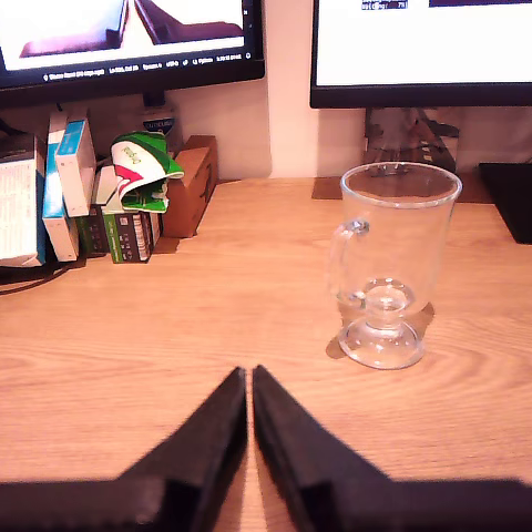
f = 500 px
Give an estimate of the overall length of the cup. Answer in inches.
Answer:
5.0 in
